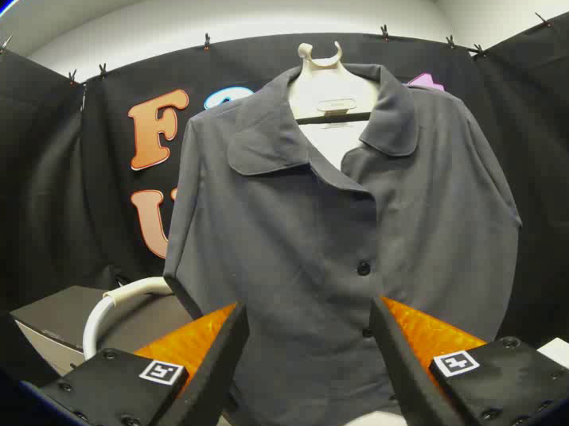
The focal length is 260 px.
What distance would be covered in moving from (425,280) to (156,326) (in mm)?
476

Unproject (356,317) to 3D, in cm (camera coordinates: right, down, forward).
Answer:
(8.3, 14.3, 27.7)

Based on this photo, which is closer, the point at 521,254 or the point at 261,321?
the point at 261,321

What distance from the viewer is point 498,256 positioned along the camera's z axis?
253 millimetres

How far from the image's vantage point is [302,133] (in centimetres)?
28.0

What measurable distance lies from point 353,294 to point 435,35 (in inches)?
62.09

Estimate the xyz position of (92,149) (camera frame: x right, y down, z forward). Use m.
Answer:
(-0.927, -0.329, 0.957)

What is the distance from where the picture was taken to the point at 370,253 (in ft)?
0.92

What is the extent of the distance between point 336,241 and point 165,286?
1.724 ft

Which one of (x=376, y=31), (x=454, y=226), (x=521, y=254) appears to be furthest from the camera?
(x=376, y=31)

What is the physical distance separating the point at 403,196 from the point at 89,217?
1.28 m

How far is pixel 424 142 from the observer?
0.916 feet

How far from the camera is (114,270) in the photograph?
106.2 cm

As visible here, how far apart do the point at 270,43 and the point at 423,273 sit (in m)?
1.12

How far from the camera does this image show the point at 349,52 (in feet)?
2.81

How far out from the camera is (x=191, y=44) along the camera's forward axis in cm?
93.3

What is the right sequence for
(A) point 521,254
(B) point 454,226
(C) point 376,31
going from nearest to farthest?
(B) point 454,226
(A) point 521,254
(C) point 376,31

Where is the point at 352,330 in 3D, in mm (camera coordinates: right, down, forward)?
(79, 165, 278)

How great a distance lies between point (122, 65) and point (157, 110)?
499 millimetres

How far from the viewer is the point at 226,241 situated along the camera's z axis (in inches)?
11.45

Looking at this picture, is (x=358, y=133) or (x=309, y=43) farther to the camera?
(x=309, y=43)

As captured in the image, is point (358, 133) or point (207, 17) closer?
point (358, 133)

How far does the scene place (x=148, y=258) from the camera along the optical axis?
1.07m
